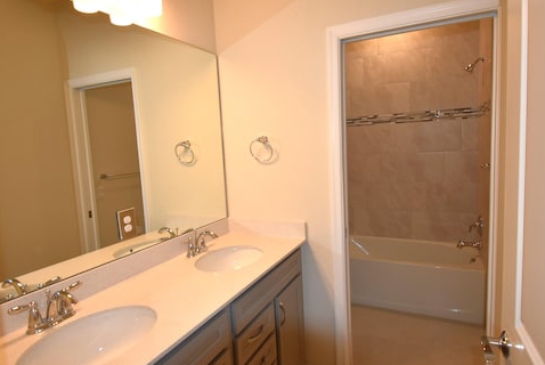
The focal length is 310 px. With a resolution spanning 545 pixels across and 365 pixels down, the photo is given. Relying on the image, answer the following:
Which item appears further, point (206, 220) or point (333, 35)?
point (206, 220)

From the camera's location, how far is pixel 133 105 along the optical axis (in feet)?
5.30

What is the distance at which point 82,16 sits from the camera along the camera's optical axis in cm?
131

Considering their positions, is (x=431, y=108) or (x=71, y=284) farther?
(x=431, y=108)

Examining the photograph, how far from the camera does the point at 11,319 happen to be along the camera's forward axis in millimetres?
1058

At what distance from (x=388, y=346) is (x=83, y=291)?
200 cm

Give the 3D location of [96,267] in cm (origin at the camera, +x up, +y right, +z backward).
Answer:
(-36, -74, -133)

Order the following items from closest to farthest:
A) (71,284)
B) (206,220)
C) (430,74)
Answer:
(71,284), (206,220), (430,74)

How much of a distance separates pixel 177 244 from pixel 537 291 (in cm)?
158

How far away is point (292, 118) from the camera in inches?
73.1

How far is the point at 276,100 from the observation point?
1.88 m

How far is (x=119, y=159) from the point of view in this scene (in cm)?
155

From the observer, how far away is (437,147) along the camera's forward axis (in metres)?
2.94

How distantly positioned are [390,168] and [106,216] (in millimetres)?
2640

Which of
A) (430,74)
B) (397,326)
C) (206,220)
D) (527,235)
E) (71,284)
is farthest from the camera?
(430,74)

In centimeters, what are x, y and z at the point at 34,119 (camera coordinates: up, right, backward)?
(24, -88, -117)

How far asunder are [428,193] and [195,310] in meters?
2.65

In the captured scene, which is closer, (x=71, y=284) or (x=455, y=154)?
(x=71, y=284)

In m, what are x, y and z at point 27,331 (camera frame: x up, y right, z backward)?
(-0.49, -0.81, -1.05)

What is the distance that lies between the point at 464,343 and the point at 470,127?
1.81 meters

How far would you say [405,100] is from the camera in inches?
119

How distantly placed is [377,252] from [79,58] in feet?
9.86

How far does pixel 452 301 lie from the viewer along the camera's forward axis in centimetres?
245
